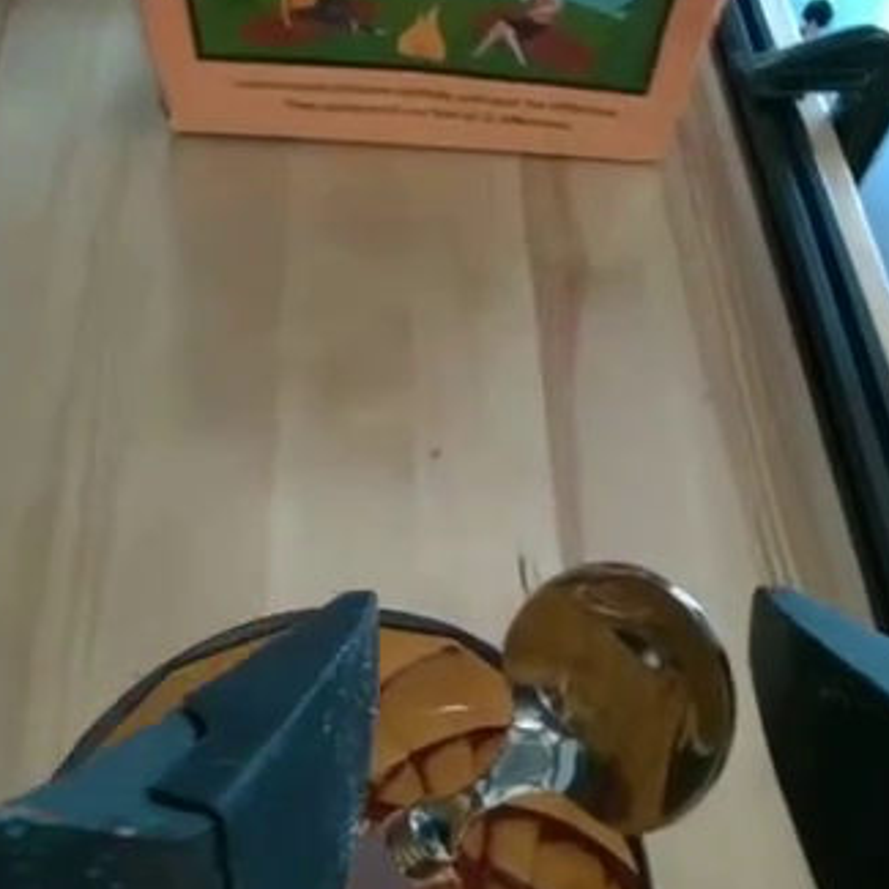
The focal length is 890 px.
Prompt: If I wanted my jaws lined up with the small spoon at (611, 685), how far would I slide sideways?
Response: 0.5 cm right to line up with the small spoon at (611, 685).

